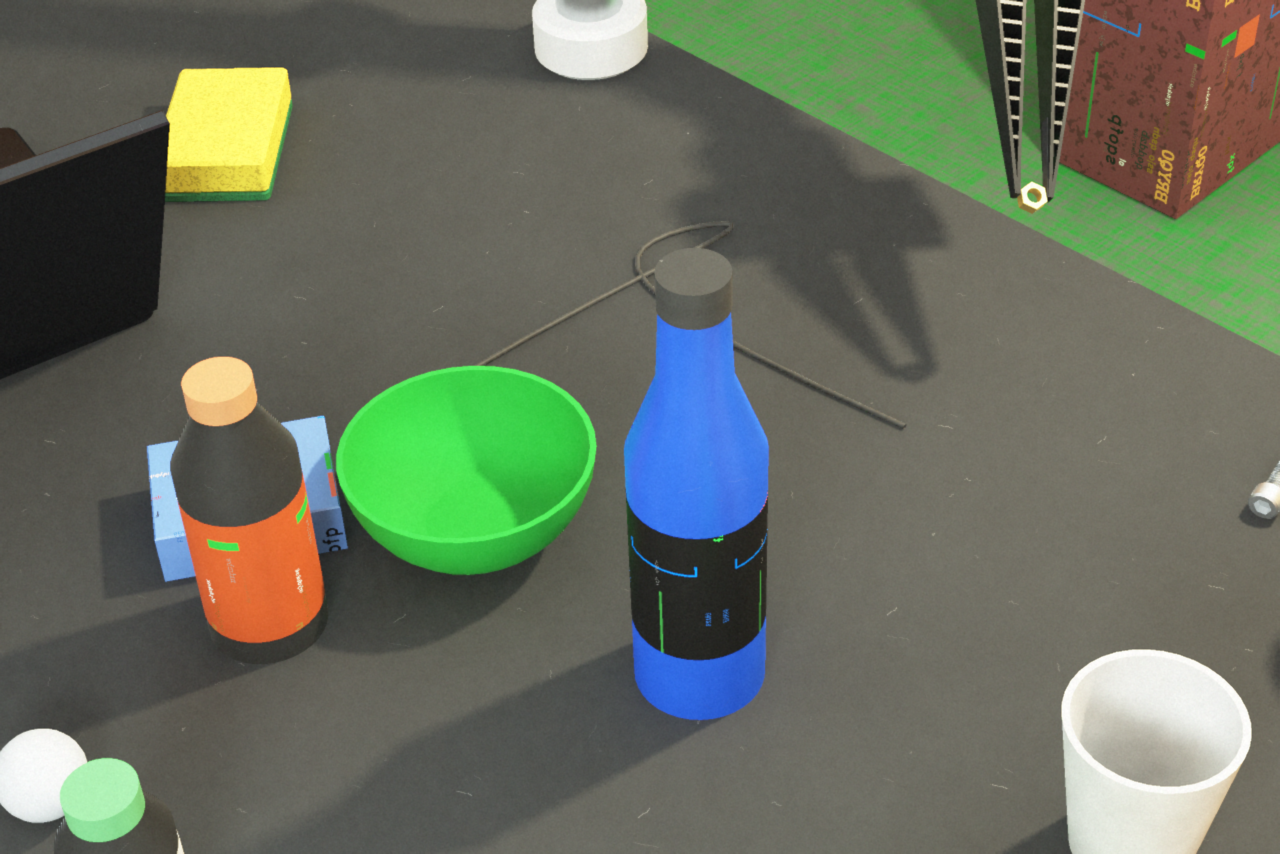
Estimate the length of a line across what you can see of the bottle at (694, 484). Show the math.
Real size ~ 5.8 cm
Edge pixels: (626, 484), (767, 484)
Size in the image = 767 - 626 = 141 px
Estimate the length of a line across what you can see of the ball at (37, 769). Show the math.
Real size ~ 3.9 cm
Edge pixels: (17, 816), (55, 730)
Size in the image = sqrt((55 - 17)**2 + (816 - 730)**2) = 94 px
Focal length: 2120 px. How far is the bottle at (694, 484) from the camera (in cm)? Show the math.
Distance from the camera = focal length * real size / size in the image = 2120 * 5.8 / 141 = 87.2 cm
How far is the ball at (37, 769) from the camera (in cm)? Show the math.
Distance from the camera = focal length * real size / size in the image = 2120 * 3.9 / 94 = 88.0 cm
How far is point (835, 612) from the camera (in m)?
0.995
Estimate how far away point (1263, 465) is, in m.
1.060
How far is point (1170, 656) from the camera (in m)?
0.863
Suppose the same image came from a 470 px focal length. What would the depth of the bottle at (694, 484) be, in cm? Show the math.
Distance from the camera = focal length * real size / size in the image = 470 * 5.8 / 141 = 19.3 cm
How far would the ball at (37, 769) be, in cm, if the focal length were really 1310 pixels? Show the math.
Distance from the camera = focal length * real size / size in the image = 1310 * 3.9 / 94 = 54.4 cm
